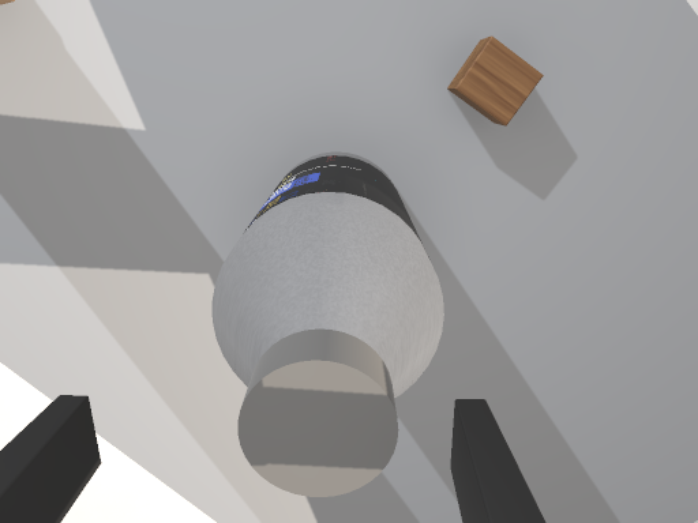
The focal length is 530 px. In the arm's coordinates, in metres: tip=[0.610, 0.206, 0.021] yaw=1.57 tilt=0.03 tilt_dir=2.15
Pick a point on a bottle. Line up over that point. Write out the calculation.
Bottle: at (336, 282)
Going straight down, the gripper lands at: (279, 400)
Gap right in the picture ≈ 0.012 m
Gap up in the picture ≈ 0.021 m
Picture right, in the arm's axes = (cos(yaw), sin(yaw)) = (cos(1.57), sin(1.57)) = (0.001, 1.000)
Picture up, in the arm's axes = (-sin(yaw), cos(yaw)) = (-1.000, 0.001)
Move = gap right · picture right + gap up · picture up = 0.012 · (0.001, 1.000) + 0.021 · (-1.000, 0.001) = (-0.021, 0.012) m
New position = tip + move = (0.610, 0.206) + (-0.021, 0.012) = (0.589, 0.218) m
Length of the move = √((-0.021)² + 0.012²) = 0.024 m
Lined up to begin with (within 0.02 m)? 0.024 ≥ 0.02, so no
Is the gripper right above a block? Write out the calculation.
Block: at (495, 81)
Going straight down, the gripper lands at: (279, 400)
Gap right in the picture ≈ 0.077 m
Gap up in the picture ≈ 0.065 m
Picture right, in the arm's axes = (cos(yaw), sin(yaw)) = (cos(1.57), sin(1.57)) = (0.001, 1.000)
Picture up, in the arm's axes = (-sin(yaw), cos(yaw)) = (-1.000, 0.001)
Move = gap right · picture right + gap up · picture up = 0.077 · (0.001, 1.000) + 0.065 · (-1.000, 0.001) = (-0.065, 0.077) m
New position = tip + move = (0.610, 0.206) + (-0.065, 0.077) = (0.545, 0.283) m
Length of the move = √((-0.065)² + 0.077²) = 0.101 m
Lined up (within 0.02 m)? 0.101 ≥ 0.02, so no
